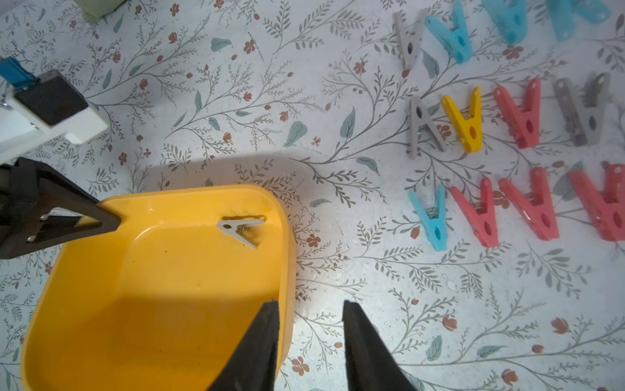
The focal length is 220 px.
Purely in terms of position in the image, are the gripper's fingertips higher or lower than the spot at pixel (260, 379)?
higher
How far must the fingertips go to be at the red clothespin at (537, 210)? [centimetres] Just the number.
21.0
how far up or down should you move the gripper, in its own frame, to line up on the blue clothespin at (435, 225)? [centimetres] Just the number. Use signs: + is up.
-2.7
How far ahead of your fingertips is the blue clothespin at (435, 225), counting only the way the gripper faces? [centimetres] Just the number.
10.4
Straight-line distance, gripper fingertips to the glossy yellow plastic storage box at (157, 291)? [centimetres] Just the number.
25.5
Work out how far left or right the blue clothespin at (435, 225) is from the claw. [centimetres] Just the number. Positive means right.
+11.3
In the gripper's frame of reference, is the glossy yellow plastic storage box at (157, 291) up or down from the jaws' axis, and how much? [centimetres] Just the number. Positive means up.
-12.9
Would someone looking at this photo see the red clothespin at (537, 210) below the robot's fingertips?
no
